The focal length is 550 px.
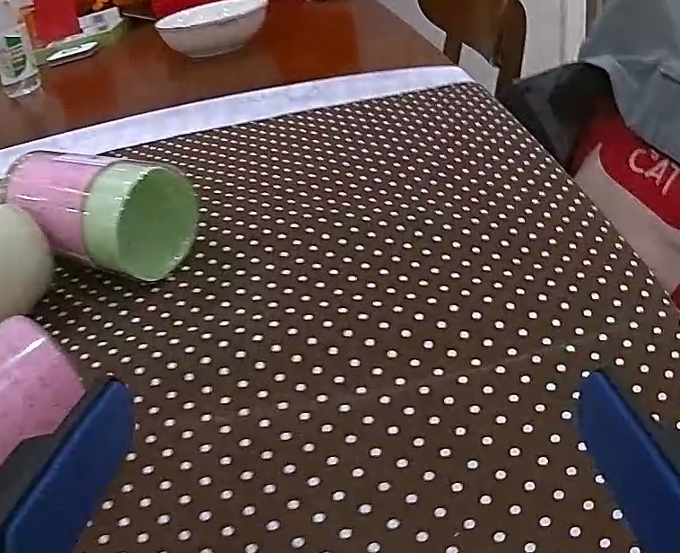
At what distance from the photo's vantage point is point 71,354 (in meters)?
0.274

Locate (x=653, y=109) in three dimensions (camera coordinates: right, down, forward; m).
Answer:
(0.338, -0.173, 0.508)

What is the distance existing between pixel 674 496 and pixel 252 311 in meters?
0.236

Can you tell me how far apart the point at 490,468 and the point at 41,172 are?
11.81 inches

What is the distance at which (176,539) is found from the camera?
18.8 cm

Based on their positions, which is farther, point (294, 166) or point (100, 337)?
point (294, 166)

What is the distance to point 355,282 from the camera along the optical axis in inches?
11.53

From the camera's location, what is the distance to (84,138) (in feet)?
1.726

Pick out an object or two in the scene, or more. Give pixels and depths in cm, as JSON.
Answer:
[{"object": "wooden table", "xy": [209, 70], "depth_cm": 65.9}, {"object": "white bowl", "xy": [209, 24], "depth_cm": 67.8}, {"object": "pink cup", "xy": [12, 384], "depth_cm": 19.4}]

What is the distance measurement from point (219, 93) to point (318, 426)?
1.484 feet

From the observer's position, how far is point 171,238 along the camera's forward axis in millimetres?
314

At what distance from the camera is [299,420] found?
22.8 cm

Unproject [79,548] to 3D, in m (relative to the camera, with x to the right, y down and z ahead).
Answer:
(-0.103, 0.111, 0.184)

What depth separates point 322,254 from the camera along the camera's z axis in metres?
0.316

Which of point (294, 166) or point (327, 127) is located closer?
point (294, 166)

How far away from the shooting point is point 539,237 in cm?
29.8

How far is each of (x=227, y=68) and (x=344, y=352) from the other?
519 millimetres

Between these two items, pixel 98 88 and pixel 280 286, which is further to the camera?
pixel 98 88
